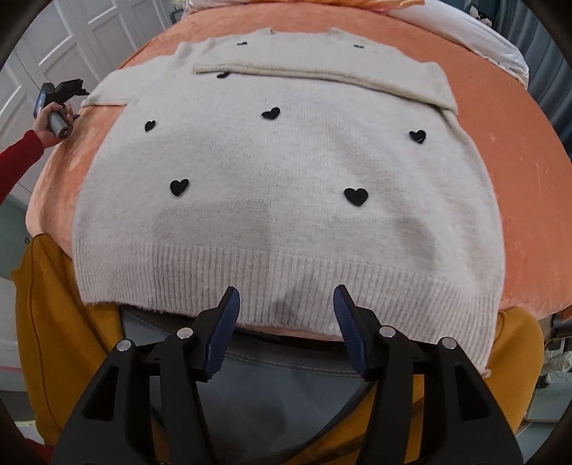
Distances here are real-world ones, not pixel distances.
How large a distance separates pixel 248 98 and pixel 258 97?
1.3cm

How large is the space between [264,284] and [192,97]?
0.921ft

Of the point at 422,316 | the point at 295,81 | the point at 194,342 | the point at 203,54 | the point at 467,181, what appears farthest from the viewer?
the point at 203,54

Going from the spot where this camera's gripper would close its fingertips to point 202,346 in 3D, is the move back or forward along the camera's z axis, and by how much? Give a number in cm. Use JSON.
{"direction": "back", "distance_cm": 5.8}

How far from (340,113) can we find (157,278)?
9.81 inches

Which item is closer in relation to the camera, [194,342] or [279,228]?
[194,342]

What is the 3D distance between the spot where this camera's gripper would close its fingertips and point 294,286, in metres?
0.017

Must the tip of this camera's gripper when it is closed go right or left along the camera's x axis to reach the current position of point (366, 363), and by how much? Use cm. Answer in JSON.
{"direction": "right", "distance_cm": 2.8}

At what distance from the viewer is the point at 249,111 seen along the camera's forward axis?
23.0 cm

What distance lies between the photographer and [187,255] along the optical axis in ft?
0.511

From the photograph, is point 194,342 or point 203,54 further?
point 203,54

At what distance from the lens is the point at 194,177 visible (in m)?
0.189

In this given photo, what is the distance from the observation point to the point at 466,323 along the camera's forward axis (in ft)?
0.401

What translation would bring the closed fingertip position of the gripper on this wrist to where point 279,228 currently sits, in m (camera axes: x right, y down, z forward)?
(-0.006, -0.040, 0.031)

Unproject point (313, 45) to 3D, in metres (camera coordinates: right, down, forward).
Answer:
(0.048, -0.341, 0.292)

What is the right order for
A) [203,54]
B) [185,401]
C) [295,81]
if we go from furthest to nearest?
[203,54] → [295,81] → [185,401]

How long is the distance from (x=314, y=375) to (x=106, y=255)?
215 millimetres

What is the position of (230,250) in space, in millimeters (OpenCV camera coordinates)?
(-40, 12, 155)

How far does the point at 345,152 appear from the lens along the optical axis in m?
0.194

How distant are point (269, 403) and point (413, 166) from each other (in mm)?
249

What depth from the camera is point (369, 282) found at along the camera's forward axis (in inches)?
5.61

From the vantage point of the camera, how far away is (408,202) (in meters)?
0.161

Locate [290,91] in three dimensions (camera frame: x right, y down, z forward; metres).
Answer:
(0.004, -0.182, 0.241)

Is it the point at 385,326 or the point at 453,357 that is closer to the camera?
the point at 453,357

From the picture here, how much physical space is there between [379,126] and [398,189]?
9.2 centimetres

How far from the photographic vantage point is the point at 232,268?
0.498ft

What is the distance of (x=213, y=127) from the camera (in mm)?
221
